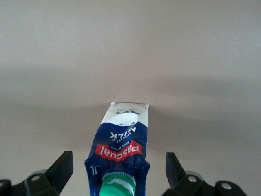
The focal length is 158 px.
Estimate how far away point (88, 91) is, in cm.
31.9
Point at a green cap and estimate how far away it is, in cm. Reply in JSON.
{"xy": [117, 187], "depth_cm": 13.4}
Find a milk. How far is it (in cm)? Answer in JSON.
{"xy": [120, 159], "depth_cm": 15.7}
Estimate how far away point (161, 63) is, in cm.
29.4
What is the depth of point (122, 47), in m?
0.292
